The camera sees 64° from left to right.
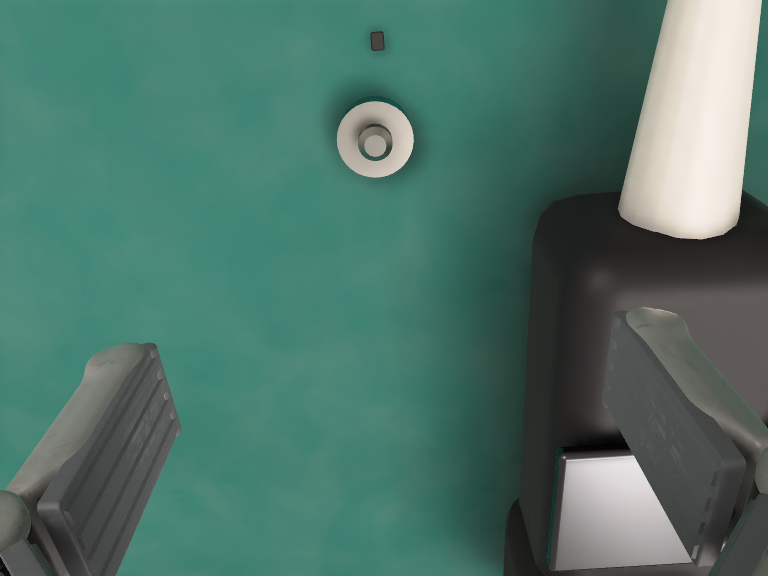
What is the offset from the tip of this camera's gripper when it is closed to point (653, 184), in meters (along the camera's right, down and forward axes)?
(0.108, -0.060, 0.110)

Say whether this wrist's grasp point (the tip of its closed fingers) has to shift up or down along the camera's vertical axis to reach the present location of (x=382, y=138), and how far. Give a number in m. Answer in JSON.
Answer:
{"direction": "up", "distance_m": 0.086}

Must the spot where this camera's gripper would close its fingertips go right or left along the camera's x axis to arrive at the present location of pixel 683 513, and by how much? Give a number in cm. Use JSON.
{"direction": "right", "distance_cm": 5.0}

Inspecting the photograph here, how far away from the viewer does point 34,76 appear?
0.922 feet

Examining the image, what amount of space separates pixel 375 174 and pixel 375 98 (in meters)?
0.035

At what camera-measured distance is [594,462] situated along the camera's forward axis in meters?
0.268

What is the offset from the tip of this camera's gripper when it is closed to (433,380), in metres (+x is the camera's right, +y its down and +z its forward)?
(0.029, 0.038, 0.235)

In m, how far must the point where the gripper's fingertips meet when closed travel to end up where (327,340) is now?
0.222

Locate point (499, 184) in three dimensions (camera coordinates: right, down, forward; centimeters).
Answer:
(5.9, -5.3, 31.0)

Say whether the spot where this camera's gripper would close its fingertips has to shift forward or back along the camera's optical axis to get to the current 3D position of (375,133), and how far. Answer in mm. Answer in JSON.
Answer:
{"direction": "forward", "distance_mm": 141}

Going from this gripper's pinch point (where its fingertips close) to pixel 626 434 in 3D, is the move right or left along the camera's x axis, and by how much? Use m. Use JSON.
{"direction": "right", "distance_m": 0.049}

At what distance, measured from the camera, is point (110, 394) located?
0.114m

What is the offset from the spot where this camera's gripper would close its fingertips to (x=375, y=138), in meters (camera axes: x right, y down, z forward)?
(-0.004, -0.086, 0.141)

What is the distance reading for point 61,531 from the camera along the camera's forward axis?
0.309ft

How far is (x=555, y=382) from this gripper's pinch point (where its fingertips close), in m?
0.167

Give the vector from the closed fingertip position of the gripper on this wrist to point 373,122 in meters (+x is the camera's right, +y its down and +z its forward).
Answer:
(-0.005, -0.095, 0.147)

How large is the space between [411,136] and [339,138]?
0.111 ft

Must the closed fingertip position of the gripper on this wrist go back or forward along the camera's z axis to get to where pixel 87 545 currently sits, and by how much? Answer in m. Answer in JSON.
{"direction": "back", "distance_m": 0.037}

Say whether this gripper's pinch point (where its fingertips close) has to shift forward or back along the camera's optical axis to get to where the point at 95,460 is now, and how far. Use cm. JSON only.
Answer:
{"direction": "back", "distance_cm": 3.3}

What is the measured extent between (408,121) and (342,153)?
0.113 feet
